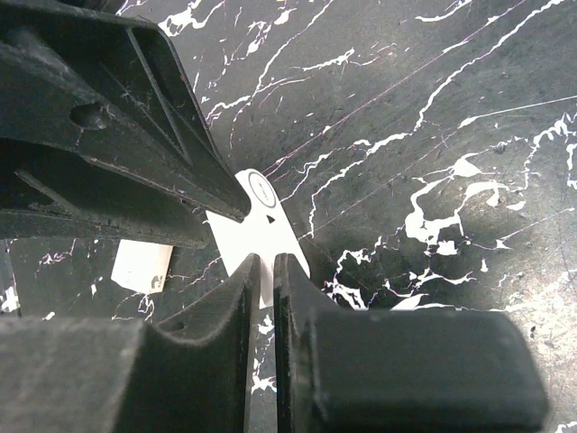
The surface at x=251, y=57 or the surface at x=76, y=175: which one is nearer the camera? surface at x=76, y=175
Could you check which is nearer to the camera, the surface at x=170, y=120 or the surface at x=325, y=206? surface at x=170, y=120
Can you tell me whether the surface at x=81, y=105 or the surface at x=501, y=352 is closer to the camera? surface at x=501, y=352
